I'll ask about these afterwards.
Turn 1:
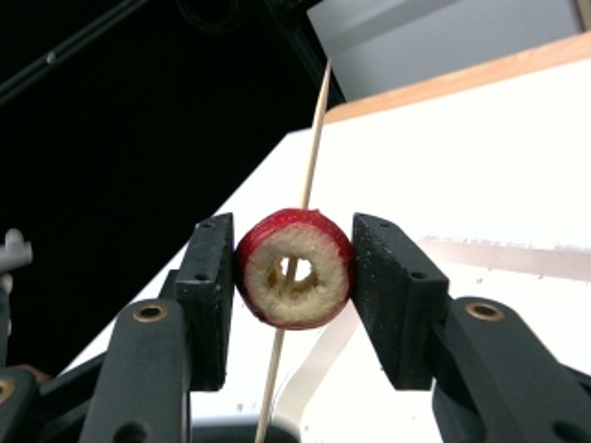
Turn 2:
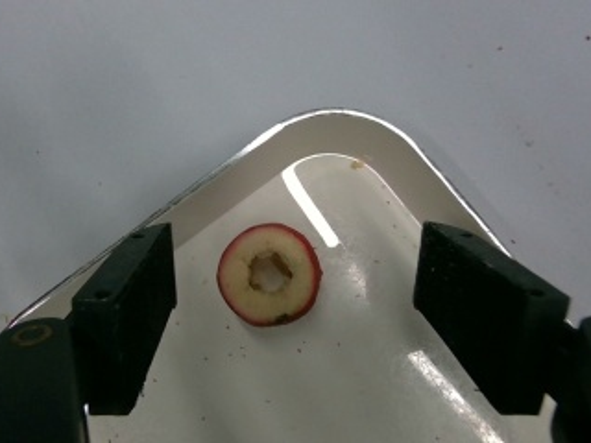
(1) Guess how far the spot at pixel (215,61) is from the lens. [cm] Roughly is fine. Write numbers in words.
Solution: fourteen centimetres
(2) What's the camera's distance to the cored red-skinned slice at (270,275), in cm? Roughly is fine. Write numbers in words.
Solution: eleven centimetres
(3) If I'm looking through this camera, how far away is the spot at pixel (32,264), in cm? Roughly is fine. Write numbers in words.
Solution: thirteen centimetres
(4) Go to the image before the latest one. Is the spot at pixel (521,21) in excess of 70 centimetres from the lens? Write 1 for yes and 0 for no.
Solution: 1
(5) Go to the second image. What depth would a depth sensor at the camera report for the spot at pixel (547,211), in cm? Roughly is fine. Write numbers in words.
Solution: thirteen centimetres
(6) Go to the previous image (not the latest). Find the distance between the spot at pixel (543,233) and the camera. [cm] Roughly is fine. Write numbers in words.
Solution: twenty-three centimetres
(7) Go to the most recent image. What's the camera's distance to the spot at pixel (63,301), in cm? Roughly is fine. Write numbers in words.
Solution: ten centimetres
